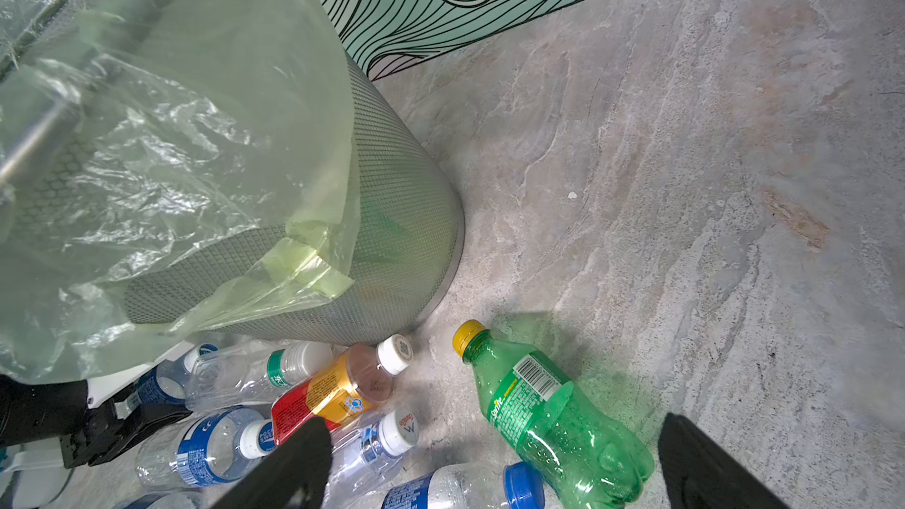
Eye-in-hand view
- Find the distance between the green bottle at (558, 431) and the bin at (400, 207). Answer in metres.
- About 0.187 metres apart.
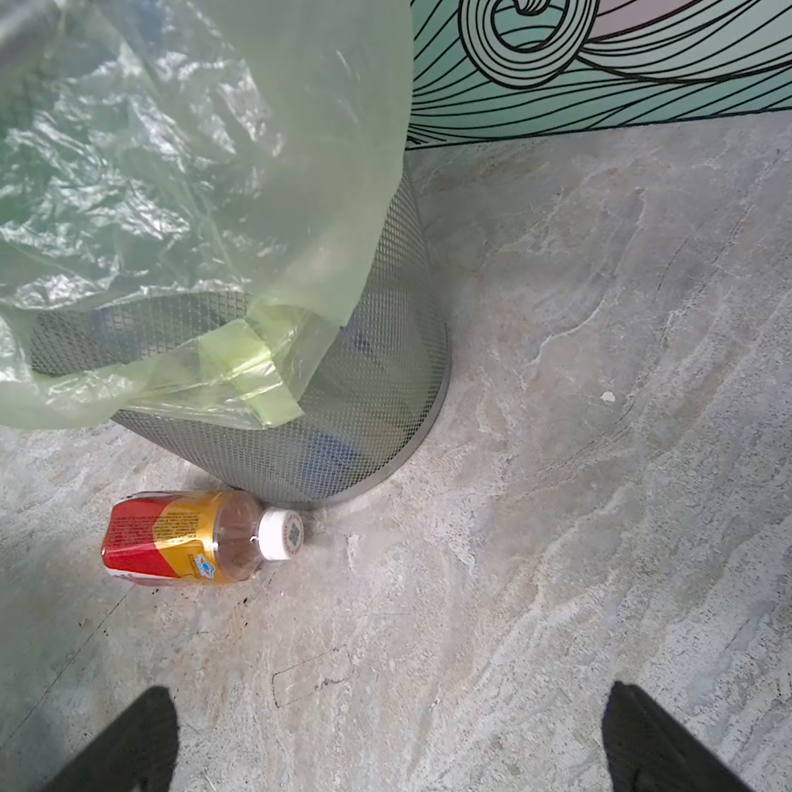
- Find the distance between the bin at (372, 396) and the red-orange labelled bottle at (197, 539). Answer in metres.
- About 0.139 metres apart.
